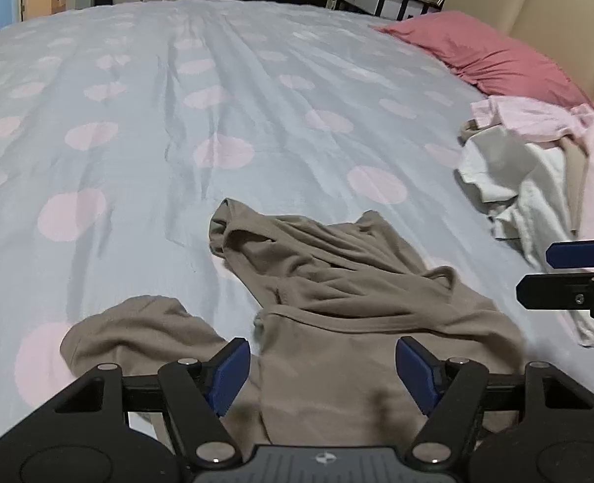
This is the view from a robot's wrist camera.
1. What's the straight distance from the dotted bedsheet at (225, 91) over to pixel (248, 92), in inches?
~1.4 in
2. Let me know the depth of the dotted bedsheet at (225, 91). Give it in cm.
~52.2 cm
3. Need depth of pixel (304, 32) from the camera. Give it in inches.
~35.2 in
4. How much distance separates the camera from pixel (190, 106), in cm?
~47.0 cm
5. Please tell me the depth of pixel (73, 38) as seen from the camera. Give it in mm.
~675 mm
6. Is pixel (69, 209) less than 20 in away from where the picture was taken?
yes
